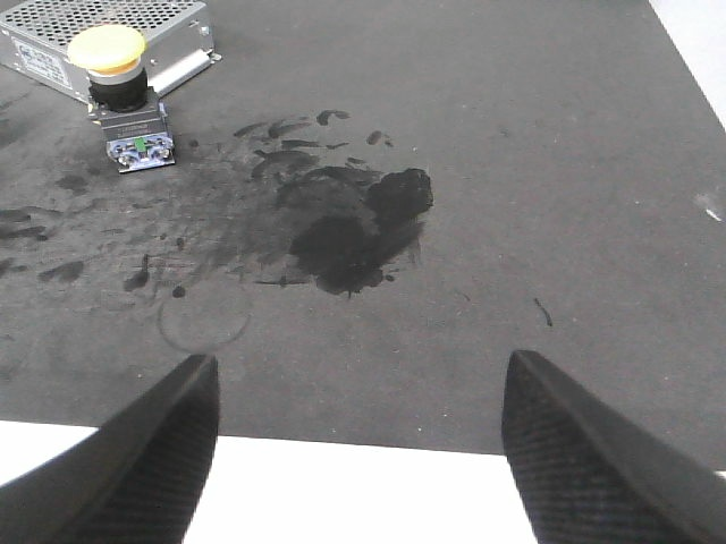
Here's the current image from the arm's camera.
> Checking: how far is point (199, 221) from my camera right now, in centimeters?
31.9cm
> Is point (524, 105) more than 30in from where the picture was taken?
no
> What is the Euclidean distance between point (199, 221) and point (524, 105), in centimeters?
23.9cm
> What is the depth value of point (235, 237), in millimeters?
311mm
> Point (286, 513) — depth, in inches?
7.8in
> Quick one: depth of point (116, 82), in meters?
0.300m
